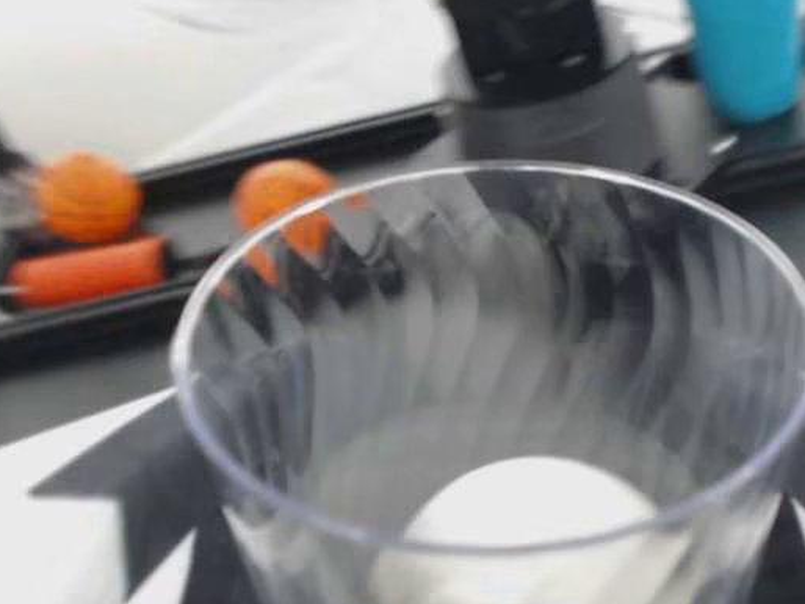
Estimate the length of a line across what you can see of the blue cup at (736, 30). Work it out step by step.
Actual size ≈ 6.6 cm
Endpoints: (696, 32), (801, 29)
Size in the image = √((801 − 696)² + (32 − 29)²) = 105 px
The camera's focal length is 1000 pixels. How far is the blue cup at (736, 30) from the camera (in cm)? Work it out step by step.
Distance = focal length × actual size ÷ size in the image = 1000 × 6.6 ÷ 105 = 62.9 cm
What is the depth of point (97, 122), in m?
0.81
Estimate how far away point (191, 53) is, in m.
0.81
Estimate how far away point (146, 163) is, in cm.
83.3
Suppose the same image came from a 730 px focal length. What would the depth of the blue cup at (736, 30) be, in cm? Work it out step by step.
Distance = focal length × actual size ÷ size in the image = 730 × 6.6 ÷ 105 = 45.9 cm
